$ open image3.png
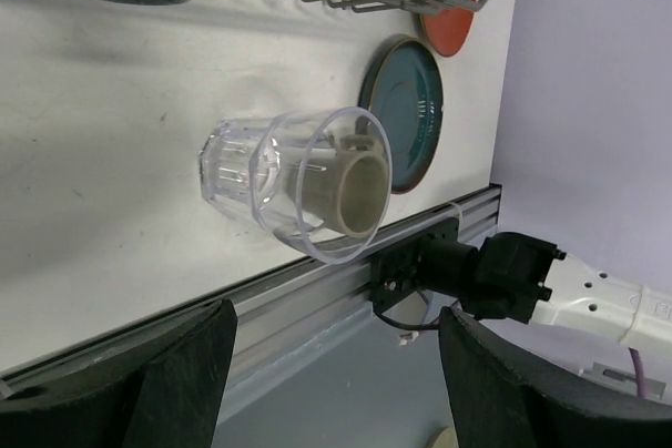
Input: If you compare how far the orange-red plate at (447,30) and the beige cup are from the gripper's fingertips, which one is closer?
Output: the beige cup
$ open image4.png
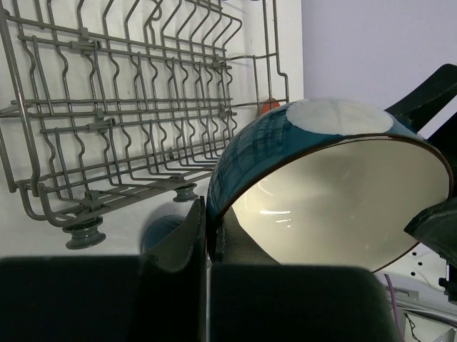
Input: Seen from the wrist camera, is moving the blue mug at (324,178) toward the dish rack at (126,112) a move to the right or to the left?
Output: left
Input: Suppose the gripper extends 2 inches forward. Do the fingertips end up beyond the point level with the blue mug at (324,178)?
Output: yes
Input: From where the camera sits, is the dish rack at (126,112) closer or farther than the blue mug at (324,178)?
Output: farther
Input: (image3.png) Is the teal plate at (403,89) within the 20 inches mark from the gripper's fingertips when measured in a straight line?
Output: yes
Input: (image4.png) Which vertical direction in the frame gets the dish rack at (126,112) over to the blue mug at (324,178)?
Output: down
